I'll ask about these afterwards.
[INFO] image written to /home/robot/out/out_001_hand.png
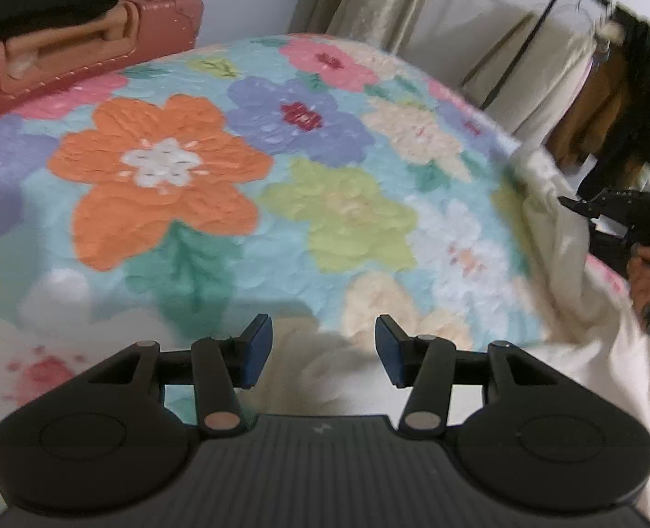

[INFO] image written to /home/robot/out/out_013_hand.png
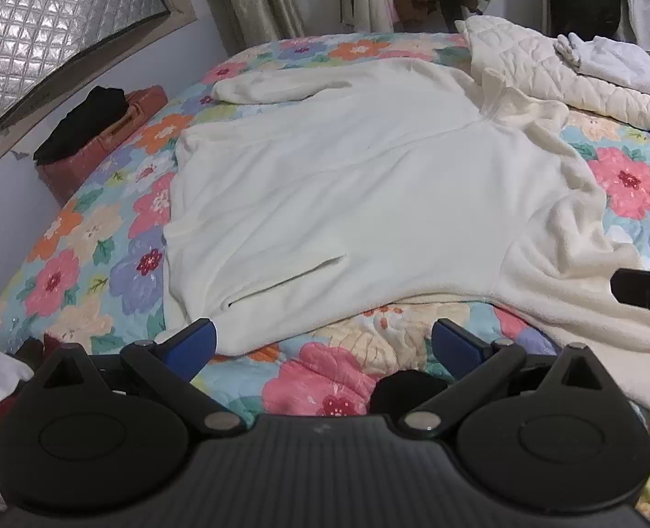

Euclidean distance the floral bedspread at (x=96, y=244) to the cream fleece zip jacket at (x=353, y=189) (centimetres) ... 49.4
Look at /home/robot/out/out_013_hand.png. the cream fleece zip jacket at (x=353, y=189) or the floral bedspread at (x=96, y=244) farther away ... floral bedspread
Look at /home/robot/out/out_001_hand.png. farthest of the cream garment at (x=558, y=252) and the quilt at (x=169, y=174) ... cream garment
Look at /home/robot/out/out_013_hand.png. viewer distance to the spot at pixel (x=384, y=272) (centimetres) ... 36.9
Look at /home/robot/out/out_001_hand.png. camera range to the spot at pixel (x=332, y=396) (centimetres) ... 16.8
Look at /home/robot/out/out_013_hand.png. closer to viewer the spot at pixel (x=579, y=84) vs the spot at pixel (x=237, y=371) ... spot at pixel (x=237, y=371)
